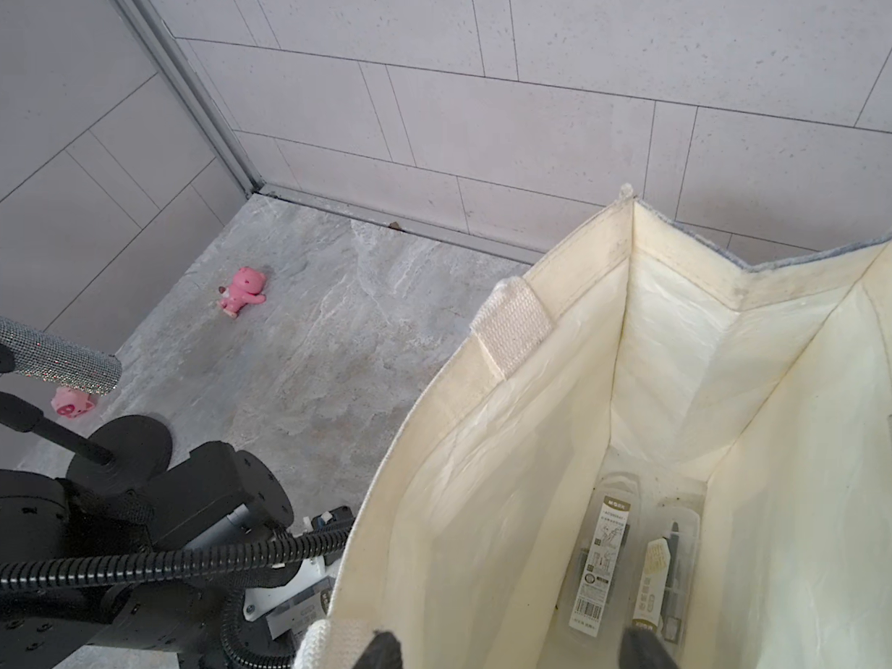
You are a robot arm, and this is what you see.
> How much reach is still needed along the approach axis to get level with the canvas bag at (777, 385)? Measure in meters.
0.234
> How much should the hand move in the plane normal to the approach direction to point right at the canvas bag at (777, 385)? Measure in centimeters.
right: 17.9, then down: 6.8
